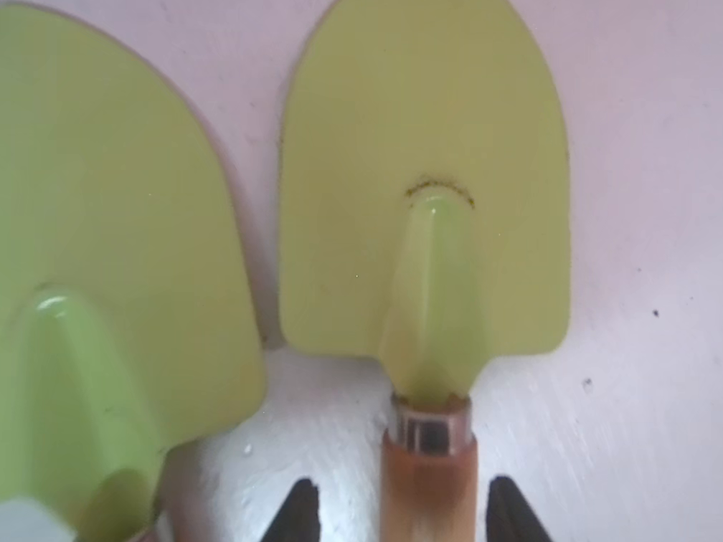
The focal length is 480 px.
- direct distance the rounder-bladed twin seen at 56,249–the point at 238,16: 0.06 meters
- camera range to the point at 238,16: 0.11 meters
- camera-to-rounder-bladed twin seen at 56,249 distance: 0.11 meters
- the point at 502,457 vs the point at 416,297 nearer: the point at 416,297
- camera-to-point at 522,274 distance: 0.12 meters
